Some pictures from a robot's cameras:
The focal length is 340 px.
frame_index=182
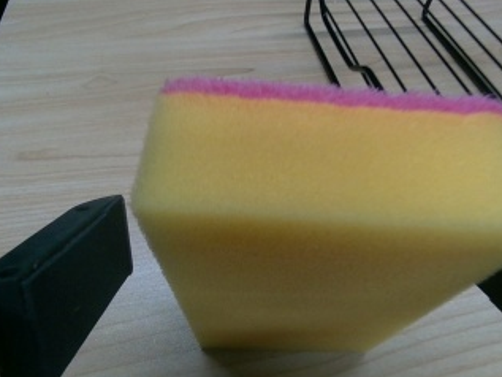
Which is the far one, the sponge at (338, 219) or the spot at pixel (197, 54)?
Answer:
spot at pixel (197, 54)
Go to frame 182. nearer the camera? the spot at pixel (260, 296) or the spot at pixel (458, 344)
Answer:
spot at pixel (260, 296)
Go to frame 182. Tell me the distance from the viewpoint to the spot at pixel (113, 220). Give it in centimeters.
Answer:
8.4
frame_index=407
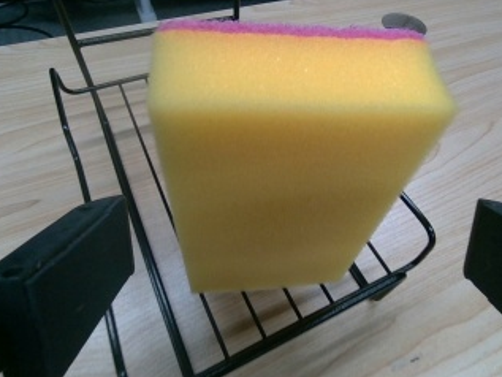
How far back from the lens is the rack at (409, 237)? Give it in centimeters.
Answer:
21.7
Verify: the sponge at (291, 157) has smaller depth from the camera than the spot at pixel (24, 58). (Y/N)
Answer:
Y
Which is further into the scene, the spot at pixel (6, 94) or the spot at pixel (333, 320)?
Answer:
spot at pixel (6, 94)
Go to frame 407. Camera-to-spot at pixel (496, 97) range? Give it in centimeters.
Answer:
30.3
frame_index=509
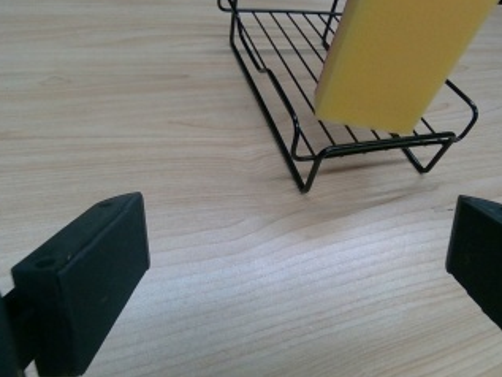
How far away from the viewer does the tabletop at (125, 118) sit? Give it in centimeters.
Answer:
25.5
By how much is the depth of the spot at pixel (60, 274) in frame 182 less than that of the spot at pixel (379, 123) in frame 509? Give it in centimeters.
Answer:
16.5
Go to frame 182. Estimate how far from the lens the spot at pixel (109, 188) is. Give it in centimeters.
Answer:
18.2
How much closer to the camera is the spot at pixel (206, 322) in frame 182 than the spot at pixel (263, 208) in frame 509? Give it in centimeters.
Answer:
12.2
